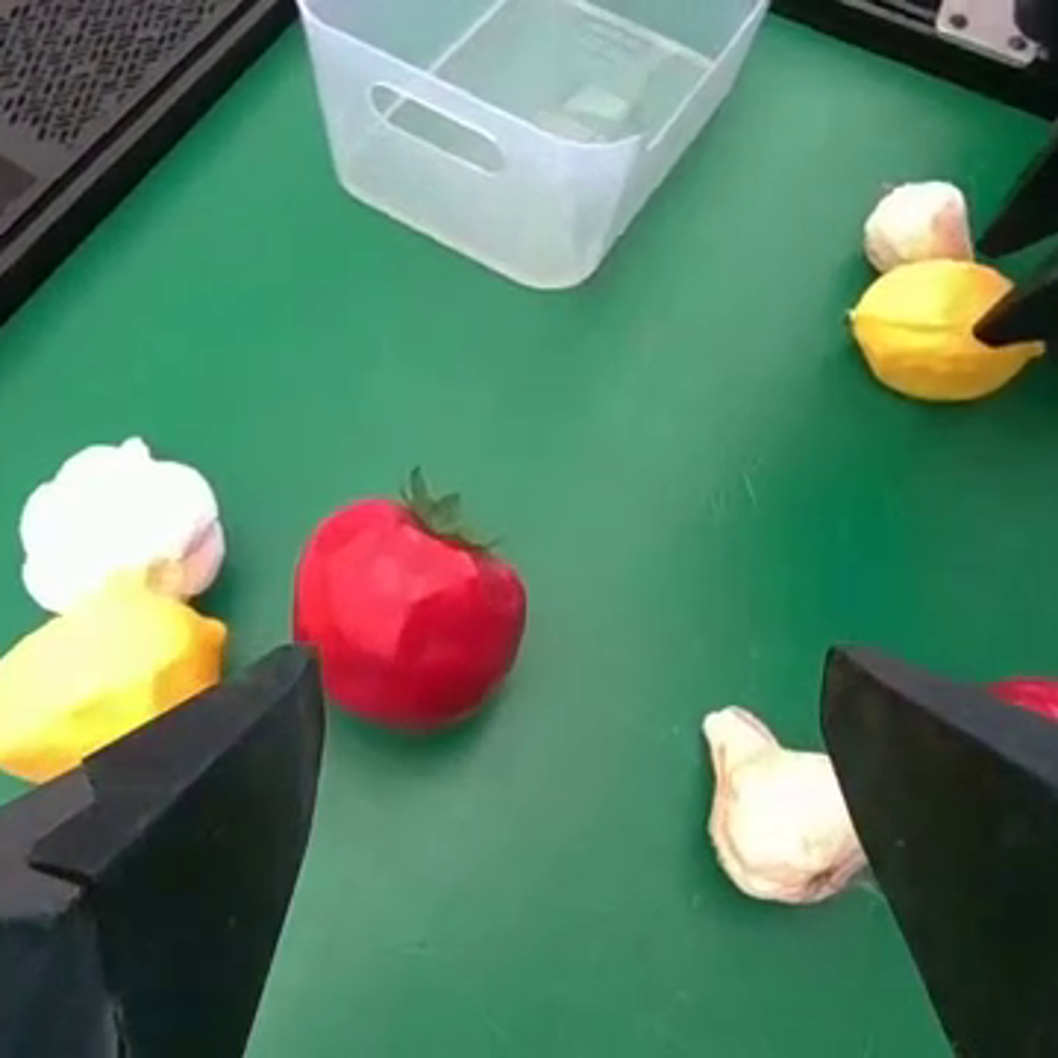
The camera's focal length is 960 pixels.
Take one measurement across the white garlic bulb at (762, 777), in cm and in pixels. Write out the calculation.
Real size ~ 6.2 cm
Edges: (738, 710), (807, 901)
Size in the image = sqrt((807 - 738)**2 + (901 - 710)**2) = 203 px
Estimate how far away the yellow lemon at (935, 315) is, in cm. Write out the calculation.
Real size ~ 5.9 cm
Edges: (908, 261), (977, 398)
Size in the image = sqrt((977 - 908)**2 + (398 - 261)**2) = 153 px
Distance from the camera = focal length * real size / size in the image = 960 * 5.9 / 153 = 37.0 cm
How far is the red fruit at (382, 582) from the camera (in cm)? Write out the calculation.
Real size ~ 6.8 cm
Edges: (330, 515), (476, 703)
Size in the image = sqrt((476 - 330)**2 + (703 - 515)**2) = 238 px
Distance from the camera = focal length * real size / size in the image = 960 * 6.8 / 238 = 27.4 cm
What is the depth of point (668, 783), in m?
0.30
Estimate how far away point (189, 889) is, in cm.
7.1
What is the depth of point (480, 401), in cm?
36.6
